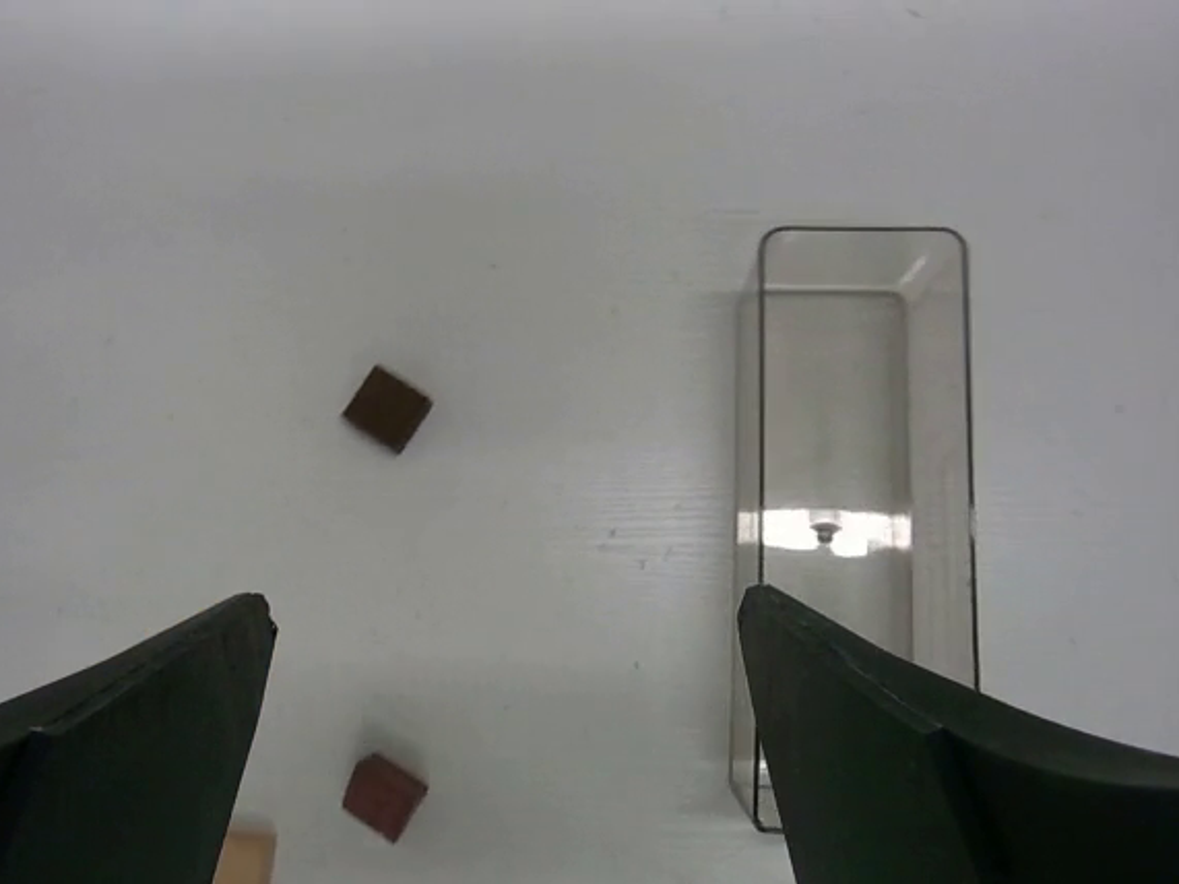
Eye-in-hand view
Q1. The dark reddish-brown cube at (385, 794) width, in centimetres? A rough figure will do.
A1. 3 cm

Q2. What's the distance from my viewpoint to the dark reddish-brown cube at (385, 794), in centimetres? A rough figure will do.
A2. 34 cm

